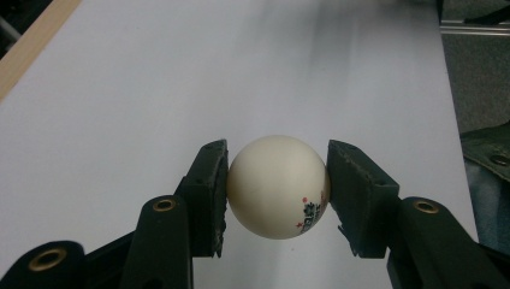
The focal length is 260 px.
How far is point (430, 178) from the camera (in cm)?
21.8
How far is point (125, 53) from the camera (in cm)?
34.0
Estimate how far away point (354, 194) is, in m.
0.075
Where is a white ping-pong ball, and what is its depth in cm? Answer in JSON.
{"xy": [277, 177], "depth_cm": 7.6}
